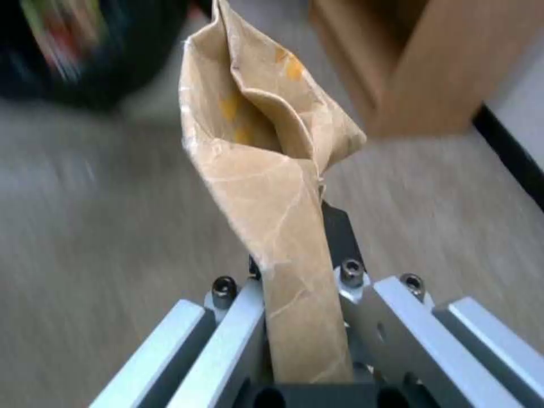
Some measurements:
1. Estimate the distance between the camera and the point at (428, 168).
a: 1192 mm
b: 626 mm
b: 626 mm
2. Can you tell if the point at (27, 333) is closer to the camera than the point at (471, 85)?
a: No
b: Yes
b: Yes
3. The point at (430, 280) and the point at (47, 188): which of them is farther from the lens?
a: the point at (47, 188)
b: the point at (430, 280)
b: the point at (430, 280)
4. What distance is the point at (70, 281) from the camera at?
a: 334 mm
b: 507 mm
a: 334 mm
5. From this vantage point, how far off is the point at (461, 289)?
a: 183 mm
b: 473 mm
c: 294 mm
b: 473 mm
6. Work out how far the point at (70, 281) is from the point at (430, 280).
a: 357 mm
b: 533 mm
b: 533 mm
